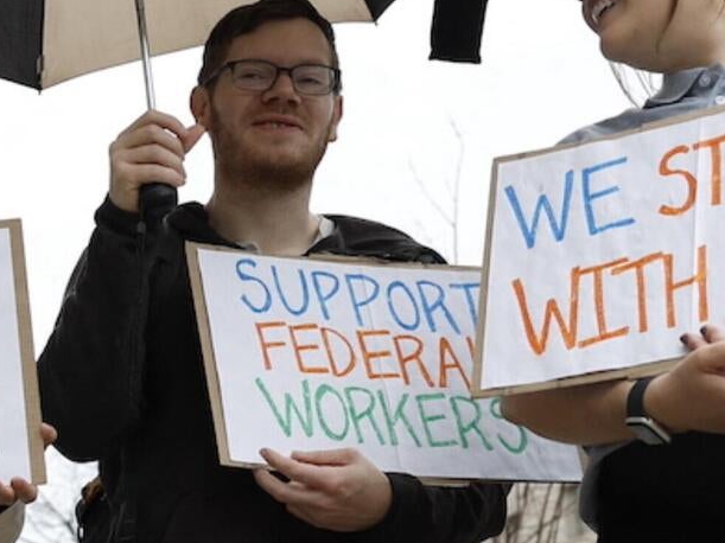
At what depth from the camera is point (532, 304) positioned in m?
3.25

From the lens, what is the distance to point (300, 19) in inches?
163

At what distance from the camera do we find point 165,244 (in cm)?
396

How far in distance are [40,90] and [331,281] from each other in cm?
102

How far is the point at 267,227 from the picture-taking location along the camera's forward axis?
13.3 ft

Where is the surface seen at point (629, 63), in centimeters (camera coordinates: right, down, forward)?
(51, -40, 359)

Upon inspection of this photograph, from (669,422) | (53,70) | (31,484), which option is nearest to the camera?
(669,422)

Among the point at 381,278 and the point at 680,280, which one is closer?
the point at 680,280

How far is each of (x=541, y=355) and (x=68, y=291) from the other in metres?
1.19

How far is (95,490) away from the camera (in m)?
3.91

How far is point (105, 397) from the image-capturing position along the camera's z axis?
3.70 metres

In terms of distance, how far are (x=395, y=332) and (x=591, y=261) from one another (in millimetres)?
744

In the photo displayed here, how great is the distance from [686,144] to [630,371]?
42cm

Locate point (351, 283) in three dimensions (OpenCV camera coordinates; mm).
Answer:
(-23, 26, 3892)

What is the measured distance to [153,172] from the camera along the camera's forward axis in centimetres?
362

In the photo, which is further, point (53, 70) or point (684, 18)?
point (53, 70)

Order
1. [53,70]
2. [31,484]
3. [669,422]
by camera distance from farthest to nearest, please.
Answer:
1. [53,70]
2. [31,484]
3. [669,422]

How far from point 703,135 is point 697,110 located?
8cm

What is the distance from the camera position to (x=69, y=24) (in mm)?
4412

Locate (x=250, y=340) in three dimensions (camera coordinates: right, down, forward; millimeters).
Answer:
(-224, 140, 3726)

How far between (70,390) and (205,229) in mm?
483

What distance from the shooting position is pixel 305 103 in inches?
160

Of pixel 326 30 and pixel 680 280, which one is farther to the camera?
pixel 326 30
